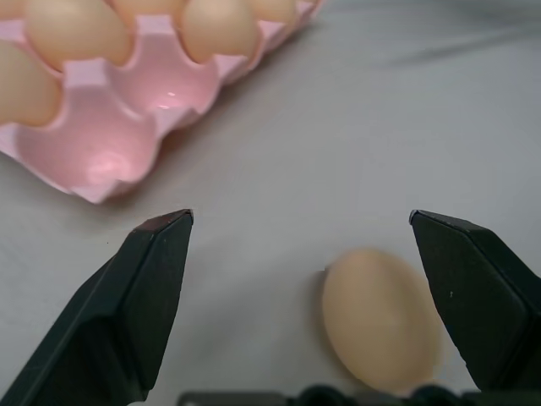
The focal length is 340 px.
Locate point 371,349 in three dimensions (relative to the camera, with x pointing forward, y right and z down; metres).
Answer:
(0.118, 0.036, 0.052)

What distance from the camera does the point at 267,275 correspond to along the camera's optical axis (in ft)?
0.438

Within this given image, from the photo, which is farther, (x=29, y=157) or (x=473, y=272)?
(x=29, y=157)

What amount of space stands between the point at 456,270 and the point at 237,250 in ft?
0.270

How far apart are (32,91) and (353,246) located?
145 mm

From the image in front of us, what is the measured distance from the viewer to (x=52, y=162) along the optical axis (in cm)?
12.9

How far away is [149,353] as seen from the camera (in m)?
0.069

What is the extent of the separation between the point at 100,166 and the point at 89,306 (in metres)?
0.097

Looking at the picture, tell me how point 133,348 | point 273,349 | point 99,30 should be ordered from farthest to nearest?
point 99,30, point 273,349, point 133,348

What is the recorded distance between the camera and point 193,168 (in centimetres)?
16.1

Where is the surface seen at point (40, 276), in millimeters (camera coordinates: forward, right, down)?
(120, -84, 26)

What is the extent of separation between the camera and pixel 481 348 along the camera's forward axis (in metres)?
0.070

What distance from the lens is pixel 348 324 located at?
123 mm

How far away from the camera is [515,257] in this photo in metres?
0.070

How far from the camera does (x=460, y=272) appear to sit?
0.078 m

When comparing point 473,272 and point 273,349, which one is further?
point 273,349

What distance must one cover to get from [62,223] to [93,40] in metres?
0.081

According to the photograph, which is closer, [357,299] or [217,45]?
[357,299]

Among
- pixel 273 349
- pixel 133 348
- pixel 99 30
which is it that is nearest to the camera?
pixel 133 348

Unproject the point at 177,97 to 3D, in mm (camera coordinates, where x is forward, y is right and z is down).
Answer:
(167, -47, -54)

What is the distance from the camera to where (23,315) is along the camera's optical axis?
0.112 m

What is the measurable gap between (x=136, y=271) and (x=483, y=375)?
0.075 metres

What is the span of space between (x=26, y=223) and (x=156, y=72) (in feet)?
0.296
